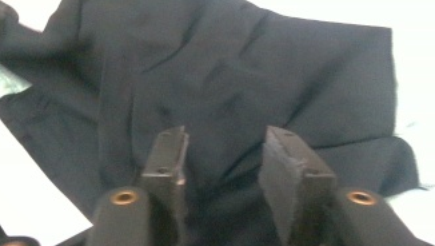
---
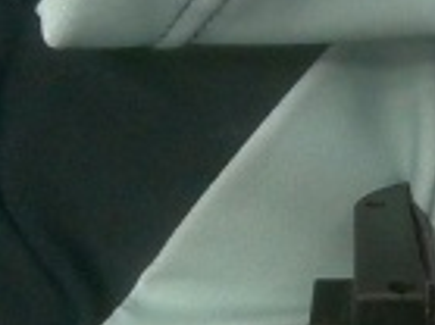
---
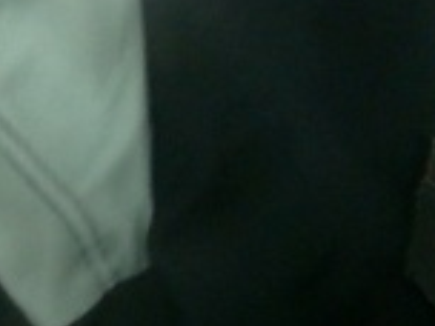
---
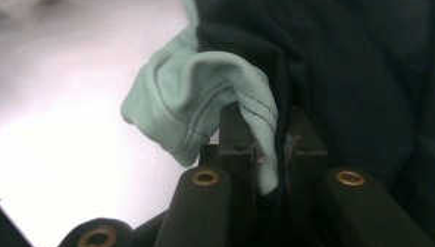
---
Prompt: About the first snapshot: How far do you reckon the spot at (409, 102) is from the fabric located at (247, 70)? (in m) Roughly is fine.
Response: 0.13 metres.

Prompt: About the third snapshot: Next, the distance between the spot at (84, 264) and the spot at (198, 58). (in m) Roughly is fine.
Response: 0.04 metres.

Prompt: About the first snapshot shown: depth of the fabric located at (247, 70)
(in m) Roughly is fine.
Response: 0.23 metres.

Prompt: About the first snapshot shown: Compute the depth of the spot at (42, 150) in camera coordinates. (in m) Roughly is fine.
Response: 0.21 metres.

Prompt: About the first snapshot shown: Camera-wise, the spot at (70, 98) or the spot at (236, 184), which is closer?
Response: The spot at (236, 184).

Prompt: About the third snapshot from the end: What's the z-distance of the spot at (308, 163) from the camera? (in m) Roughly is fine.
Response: 0.11 metres.

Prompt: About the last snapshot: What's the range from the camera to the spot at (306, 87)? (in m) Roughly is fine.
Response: 0.12 metres.

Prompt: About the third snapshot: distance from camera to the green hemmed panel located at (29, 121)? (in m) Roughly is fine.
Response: 0.10 metres.

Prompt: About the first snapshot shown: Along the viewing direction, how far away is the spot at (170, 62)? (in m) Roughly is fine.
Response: 0.24 metres.

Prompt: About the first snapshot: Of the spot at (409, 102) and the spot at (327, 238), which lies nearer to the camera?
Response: The spot at (327, 238).

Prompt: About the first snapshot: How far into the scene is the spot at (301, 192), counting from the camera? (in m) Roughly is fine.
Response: 0.08 metres.

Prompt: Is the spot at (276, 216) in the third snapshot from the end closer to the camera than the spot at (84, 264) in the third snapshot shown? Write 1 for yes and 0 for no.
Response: 0

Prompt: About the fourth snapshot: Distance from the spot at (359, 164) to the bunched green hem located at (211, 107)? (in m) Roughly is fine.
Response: 0.07 metres.

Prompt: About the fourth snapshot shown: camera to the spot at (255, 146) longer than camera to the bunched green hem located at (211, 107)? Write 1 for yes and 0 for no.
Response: 0

